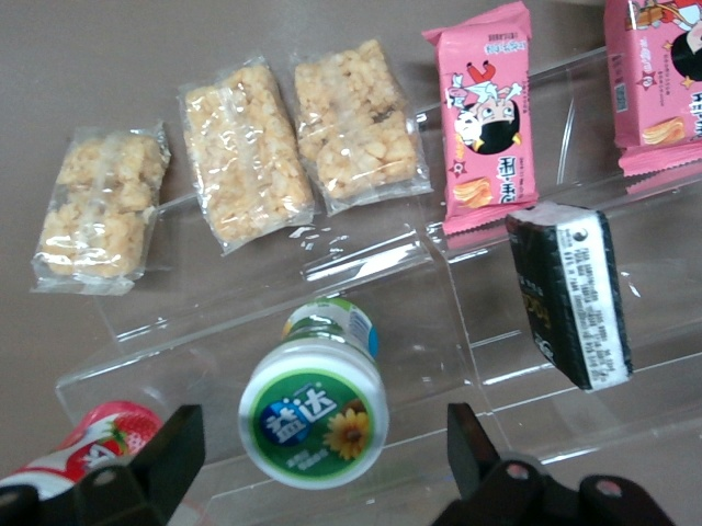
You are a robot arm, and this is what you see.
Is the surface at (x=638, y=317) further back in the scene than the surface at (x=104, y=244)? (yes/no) yes
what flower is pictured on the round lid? there's a yellow, sunflower-like flower on it.
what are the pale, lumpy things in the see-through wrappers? they look like crispy puffed snack bars.
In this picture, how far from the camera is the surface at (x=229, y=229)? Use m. 0.263 m
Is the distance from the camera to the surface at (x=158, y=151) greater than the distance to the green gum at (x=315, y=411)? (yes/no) yes
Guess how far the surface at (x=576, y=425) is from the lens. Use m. 0.327 m
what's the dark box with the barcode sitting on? it's sitting on the clear plastic tray.
